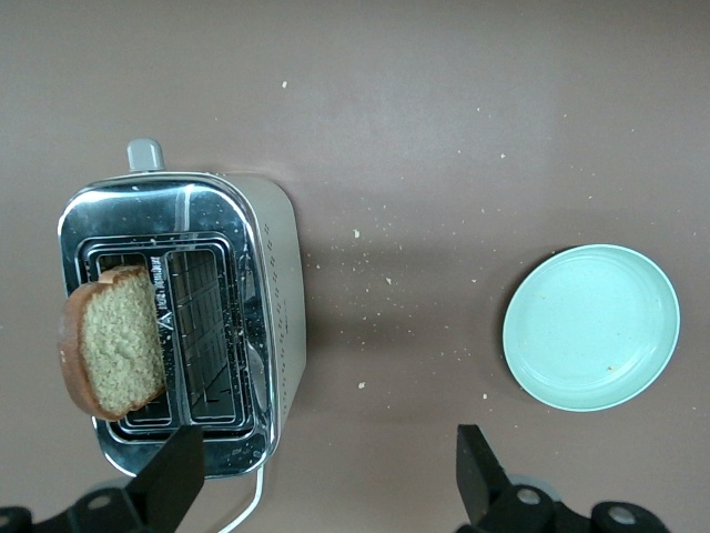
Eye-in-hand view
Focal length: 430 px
- With the camera as the reference point, is the bread slice closer or farther than the blue plate at (592, 322)?
- closer
- Does the claw lie to the left of the toaster here? Write 1 for yes and 0 for no.
- 0
- how far and which way, in camera directions (left/right, up/down, forward/back), is the toaster at (213, 238) from the bread slice at (109, 341)? Answer in cm.
- right 7.1 centimeters, up 7.3 centimeters, forward 0.8 centimeters
- I'm trying to figure out the layout here. Is the toaster on the left or the right of the blue plate at (592, 322) in the photo?
- left
- Relative to where the blue plate at (592, 322) is in the frame, is the toaster up or down?
- up
